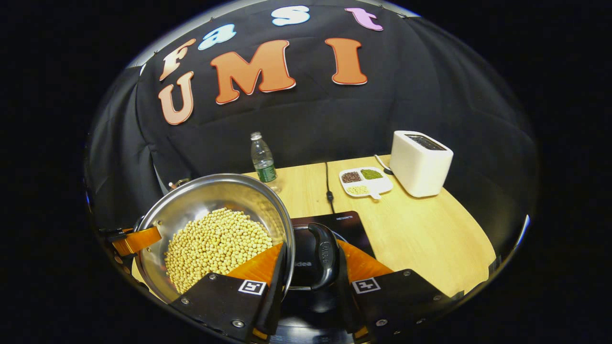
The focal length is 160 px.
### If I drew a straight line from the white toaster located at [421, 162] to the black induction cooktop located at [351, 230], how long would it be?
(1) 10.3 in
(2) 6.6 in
1

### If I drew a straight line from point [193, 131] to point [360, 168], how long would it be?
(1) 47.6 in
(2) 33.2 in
2

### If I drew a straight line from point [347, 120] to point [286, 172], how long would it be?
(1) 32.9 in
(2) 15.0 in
2

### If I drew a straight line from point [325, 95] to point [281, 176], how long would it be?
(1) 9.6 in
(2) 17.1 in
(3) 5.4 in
2

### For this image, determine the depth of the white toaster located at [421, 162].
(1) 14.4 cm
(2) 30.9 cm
2

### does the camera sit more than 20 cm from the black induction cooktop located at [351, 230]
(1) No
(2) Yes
2

